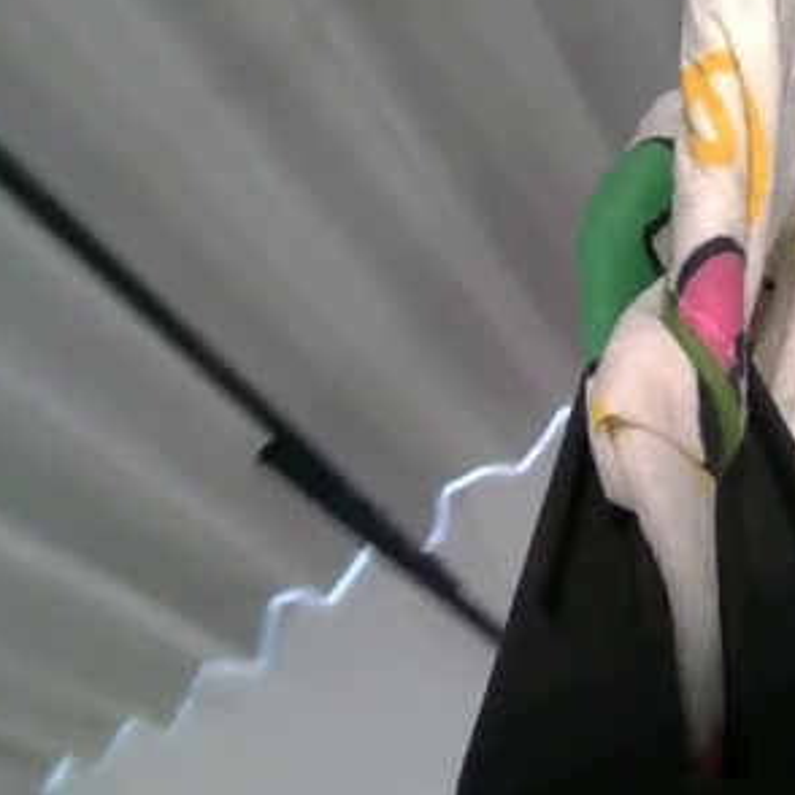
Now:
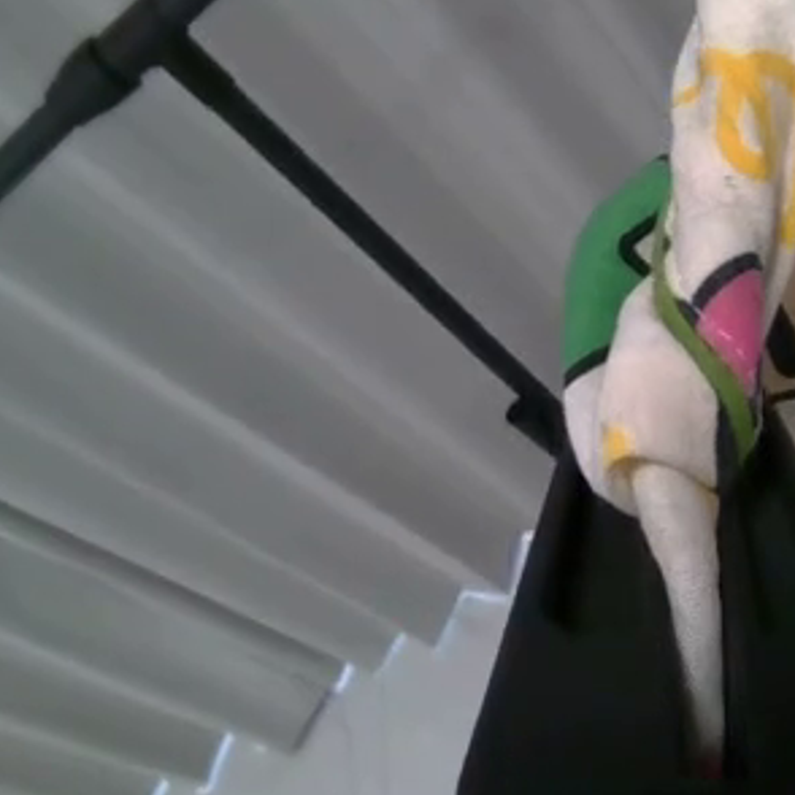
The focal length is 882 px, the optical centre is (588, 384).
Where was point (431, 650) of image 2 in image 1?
[163, 731]
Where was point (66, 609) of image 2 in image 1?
out of view
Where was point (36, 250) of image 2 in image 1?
out of view
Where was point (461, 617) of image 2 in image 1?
[200, 692]
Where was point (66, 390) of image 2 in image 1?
out of view
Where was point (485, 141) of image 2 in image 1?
[236, 186]
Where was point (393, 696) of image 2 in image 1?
[119, 788]
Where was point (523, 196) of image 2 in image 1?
[276, 243]
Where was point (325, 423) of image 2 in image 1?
[44, 482]
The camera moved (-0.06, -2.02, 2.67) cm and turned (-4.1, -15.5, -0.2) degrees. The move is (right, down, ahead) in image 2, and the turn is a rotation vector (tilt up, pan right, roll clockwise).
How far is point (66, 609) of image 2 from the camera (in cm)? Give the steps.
Same point in image 1: out of view, so can't triangulate
Depth ≈ 149.3 cm
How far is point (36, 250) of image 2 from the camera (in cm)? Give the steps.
Same point in image 1: out of view, so can't triangulate
Depth ≈ 112.8 cm
